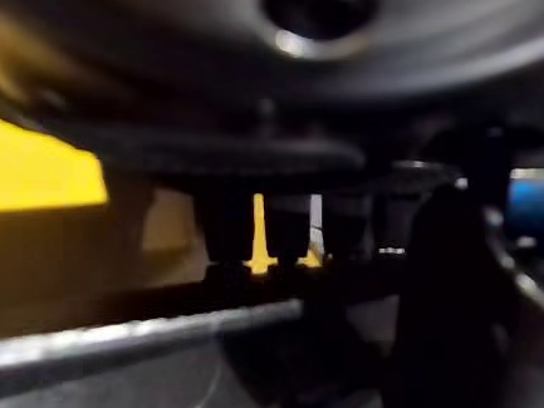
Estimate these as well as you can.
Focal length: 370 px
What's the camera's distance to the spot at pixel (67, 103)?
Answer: around 2.2 in
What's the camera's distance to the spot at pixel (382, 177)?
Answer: around 2.7 in
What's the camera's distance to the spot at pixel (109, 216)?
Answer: around 5.3 in
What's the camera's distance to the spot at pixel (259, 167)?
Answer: around 2.6 in
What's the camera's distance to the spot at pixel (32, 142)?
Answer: around 5.0 in
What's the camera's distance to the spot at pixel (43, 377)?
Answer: around 2.5 in
